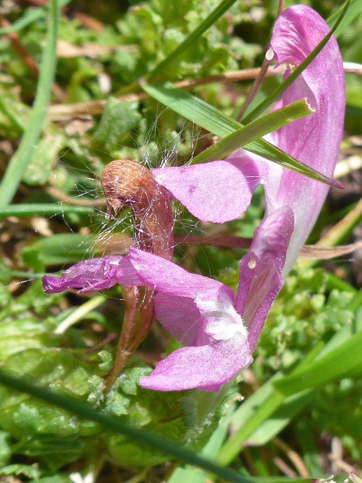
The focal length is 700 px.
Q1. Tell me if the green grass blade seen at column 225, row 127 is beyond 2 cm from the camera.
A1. yes

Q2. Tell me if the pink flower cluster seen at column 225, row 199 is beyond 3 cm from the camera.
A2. yes

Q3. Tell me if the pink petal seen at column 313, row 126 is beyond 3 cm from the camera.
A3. yes

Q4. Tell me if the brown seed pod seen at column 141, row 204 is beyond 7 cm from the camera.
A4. no

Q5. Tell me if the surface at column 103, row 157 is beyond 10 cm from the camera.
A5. no

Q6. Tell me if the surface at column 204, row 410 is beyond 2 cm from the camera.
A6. yes

